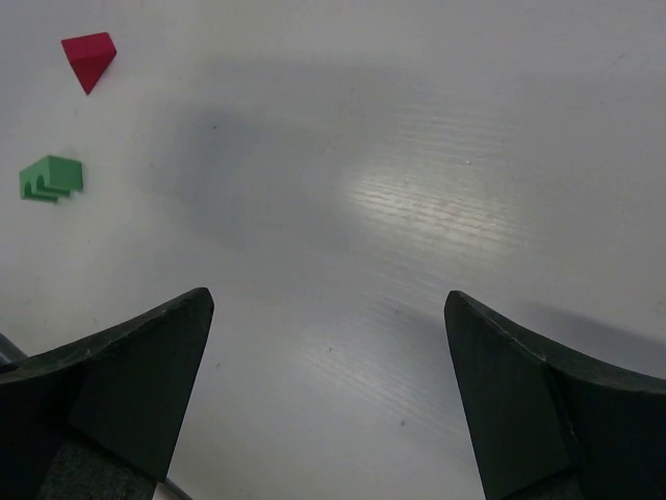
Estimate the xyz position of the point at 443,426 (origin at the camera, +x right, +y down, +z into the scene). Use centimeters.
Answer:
(5.4, 9.6, 21.7)

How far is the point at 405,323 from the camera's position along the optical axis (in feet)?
0.755

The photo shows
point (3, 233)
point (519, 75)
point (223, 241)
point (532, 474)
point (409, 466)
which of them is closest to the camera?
point (532, 474)

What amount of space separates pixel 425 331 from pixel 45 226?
16.89 inches

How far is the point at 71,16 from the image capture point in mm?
423

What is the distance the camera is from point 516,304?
202mm

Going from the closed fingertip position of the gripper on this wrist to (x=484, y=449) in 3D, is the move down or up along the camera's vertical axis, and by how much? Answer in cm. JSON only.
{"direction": "down", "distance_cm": 3.5}

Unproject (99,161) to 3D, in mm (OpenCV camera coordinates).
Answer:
(-233, -81, 388)

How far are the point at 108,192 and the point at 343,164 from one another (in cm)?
25.2

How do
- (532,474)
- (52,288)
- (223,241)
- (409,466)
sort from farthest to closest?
(52,288), (223,241), (409,466), (532,474)

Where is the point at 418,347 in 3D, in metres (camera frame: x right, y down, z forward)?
(0.042, 0.056, 0.226)

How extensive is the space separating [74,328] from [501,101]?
42.6 centimetres

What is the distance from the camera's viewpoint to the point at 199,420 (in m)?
0.309

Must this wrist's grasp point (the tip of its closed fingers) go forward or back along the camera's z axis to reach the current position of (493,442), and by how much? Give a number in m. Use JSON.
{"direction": "back", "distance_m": 0.048}

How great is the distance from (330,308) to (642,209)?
16.8cm

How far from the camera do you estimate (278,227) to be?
0.277 meters

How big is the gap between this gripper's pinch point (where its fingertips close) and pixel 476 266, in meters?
0.098

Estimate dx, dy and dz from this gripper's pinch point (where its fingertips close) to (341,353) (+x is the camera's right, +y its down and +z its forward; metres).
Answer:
(0.006, 0.046, 0.101)

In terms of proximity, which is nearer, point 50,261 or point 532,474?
point 532,474

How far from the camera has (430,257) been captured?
22.4 cm

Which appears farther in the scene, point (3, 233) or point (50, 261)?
point (3, 233)

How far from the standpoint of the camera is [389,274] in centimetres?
23.6

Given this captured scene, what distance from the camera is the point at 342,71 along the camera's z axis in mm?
256

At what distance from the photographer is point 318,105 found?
0.866ft

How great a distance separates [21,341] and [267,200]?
0.380 metres

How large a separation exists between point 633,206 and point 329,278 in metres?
0.162

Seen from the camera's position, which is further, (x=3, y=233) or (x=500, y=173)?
(x=3, y=233)
